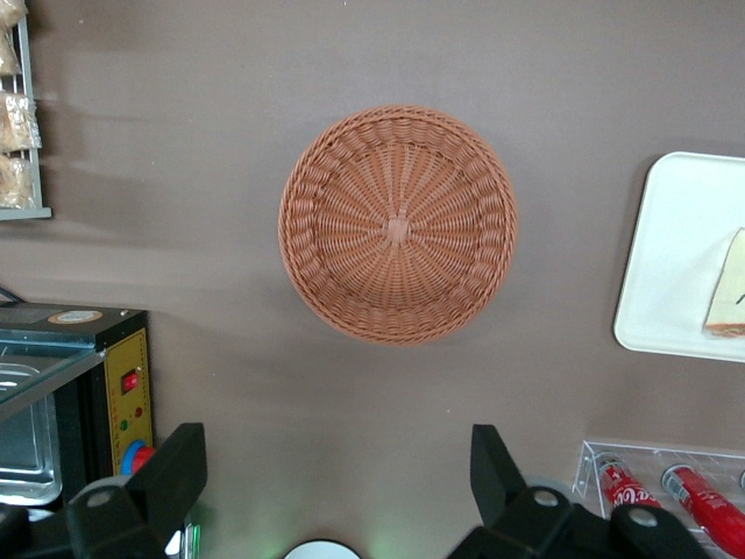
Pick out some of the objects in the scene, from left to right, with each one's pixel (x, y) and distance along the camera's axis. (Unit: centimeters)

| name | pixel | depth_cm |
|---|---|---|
| plastic-wrapped bread | [18, 176] | 58.8 |
| gray wire rack | [22, 83] | 58.7 |
| metal tray | [29, 454] | 59.7 |
| black toaster oven | [76, 401] | 53.3 |
| round wicker basket | [398, 223] | 59.7 |
| red soda can | [617, 483] | 60.2 |
| white rectangular tray | [693, 207] | 58.6 |
| red soda can | [721, 519] | 56.9 |

